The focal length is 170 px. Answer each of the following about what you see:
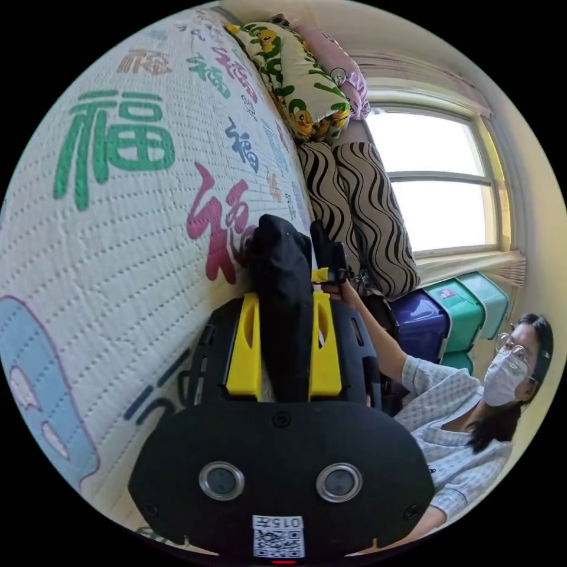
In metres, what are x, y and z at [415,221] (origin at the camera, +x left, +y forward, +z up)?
(-1.089, 1.060, 0.570)

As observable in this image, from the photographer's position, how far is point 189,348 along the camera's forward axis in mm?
88

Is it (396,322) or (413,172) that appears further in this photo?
(413,172)

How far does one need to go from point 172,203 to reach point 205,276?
5.4 cm

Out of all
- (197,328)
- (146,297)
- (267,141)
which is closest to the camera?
(146,297)

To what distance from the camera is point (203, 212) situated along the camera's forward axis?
0.11 m

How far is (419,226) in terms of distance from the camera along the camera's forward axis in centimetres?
106.7

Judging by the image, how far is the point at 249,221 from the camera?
0.17 m

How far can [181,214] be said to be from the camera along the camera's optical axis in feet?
0.29

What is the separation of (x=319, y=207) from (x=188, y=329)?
33.71 inches

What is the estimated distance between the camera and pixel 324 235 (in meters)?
0.68

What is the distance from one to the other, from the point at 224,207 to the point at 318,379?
144mm

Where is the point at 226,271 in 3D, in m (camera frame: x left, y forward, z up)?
(0.047, 0.128, 0.014)

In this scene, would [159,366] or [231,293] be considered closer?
[159,366]

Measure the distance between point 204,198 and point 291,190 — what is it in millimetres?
333

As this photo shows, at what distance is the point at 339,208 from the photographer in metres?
0.78

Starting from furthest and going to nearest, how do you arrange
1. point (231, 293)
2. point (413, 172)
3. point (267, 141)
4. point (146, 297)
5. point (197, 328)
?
1. point (413, 172)
2. point (267, 141)
3. point (231, 293)
4. point (197, 328)
5. point (146, 297)

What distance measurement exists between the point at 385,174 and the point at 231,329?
1.11 m

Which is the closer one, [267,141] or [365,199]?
[267,141]

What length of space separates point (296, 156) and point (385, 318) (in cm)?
88.9

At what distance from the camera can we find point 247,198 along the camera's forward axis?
16.5 centimetres

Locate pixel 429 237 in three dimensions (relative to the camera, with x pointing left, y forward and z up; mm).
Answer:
(-1259, 1079, 453)

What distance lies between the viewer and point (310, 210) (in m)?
0.70
